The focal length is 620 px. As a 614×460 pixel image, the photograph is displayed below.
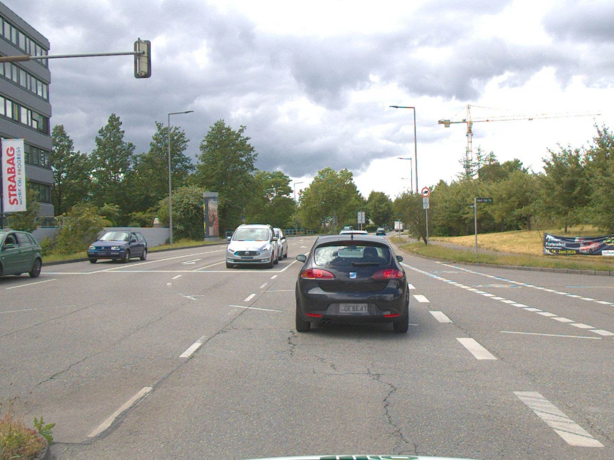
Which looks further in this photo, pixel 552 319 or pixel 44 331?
pixel 552 319

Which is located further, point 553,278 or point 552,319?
point 553,278

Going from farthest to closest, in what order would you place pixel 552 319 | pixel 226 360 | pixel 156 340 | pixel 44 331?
1. pixel 552 319
2. pixel 44 331
3. pixel 156 340
4. pixel 226 360

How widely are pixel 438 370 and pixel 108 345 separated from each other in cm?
462

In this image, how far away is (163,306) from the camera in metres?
13.1

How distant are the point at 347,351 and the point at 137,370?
2.62 m

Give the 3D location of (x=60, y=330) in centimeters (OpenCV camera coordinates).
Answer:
(-391, 152, 1006)

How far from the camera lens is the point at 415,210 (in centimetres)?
3937

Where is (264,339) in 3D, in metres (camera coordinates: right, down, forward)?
(-0.60, 1.49, 8.88)

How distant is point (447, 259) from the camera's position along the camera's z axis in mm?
29612

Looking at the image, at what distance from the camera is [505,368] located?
272 inches

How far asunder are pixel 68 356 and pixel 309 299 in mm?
3148

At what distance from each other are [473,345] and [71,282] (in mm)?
14215

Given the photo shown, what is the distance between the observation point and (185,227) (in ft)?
214

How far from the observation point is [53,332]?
9.92 meters

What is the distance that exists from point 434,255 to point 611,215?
8581 millimetres

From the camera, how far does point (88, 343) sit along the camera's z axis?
8.90 meters

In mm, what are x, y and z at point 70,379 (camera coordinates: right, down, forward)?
(-2530, 1523, 6761)

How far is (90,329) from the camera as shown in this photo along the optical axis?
33.5 feet

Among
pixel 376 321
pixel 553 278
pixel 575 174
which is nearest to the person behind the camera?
pixel 376 321

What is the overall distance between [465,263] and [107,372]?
895 inches

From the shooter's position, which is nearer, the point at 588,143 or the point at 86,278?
the point at 86,278

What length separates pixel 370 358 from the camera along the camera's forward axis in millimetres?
7666
